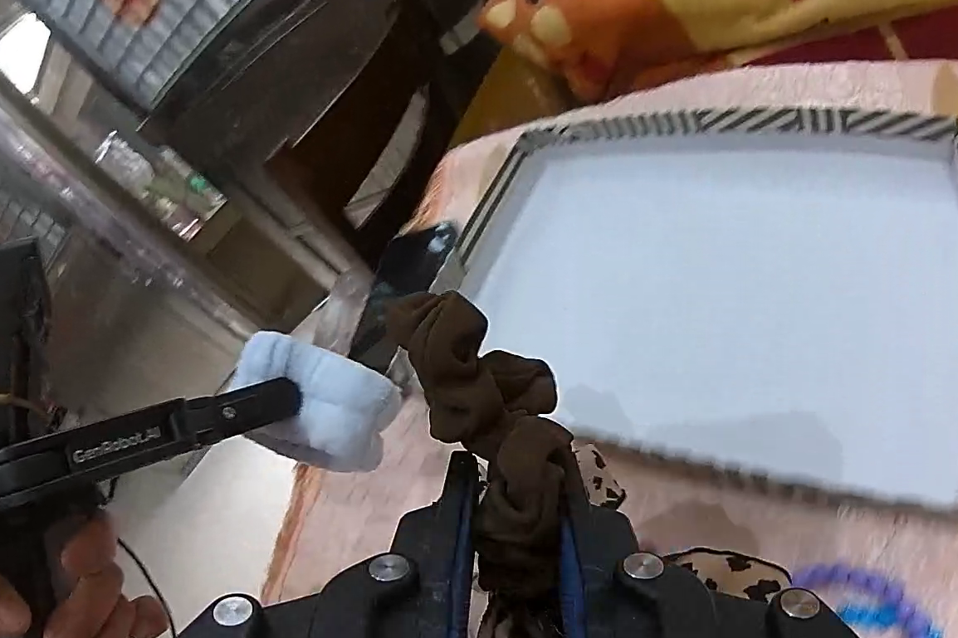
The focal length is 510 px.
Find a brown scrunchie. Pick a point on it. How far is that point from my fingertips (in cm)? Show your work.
Where the fingertips would meet: pixel (506, 478), depth ≈ 12.9 cm
Brown scrunchie: pixel (486, 402), depth ≈ 10.8 cm
Forward = object depth − fingertip depth = 10.8 − 12.9 = -2.1 cm
Right of the fingertips ≈ -0.5 cm
Down from the fingertips ≈ -2.3 cm
Straight-line distance = √(forward² + right² + down²) = √((-2.1)² + (-0.5)² + (-2.3)²) = 3.2 cm
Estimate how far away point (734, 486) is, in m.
0.207
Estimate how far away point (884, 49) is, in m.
0.254
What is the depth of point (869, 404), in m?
0.189
